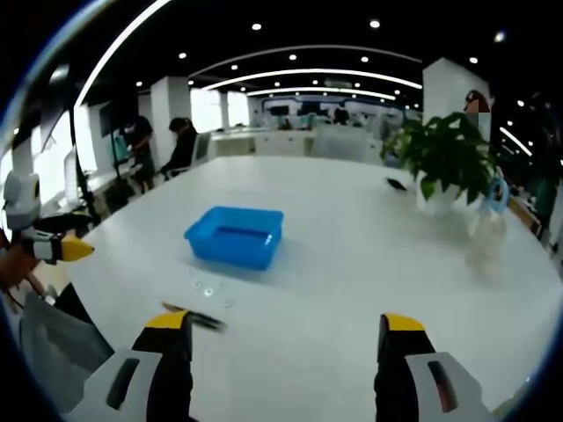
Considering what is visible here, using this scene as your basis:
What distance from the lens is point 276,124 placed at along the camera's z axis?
4.574m

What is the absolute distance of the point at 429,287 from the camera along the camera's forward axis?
0.815 ft

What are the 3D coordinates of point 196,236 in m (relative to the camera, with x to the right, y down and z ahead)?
(-0.159, 0.022, 0.313)

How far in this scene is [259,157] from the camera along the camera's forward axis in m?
1.073

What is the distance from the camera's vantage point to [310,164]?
90.0cm

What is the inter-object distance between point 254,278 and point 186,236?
0.489 ft

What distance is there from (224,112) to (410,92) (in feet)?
17.823

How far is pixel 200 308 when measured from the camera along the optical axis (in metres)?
0.243

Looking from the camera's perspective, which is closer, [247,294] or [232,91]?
[247,294]

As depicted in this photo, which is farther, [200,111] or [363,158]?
[200,111]

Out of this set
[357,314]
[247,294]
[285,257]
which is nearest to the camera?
[357,314]

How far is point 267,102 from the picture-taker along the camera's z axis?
4.715 metres

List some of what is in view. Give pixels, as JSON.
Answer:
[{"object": "tweezers", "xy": [194, 316]}]

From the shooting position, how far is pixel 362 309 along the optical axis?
0.774 ft

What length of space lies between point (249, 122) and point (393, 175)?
18.002ft

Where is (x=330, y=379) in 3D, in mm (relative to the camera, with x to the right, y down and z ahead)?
(53, 179, 155)

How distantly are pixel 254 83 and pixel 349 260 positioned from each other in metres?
5.941

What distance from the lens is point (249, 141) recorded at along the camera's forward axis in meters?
3.548
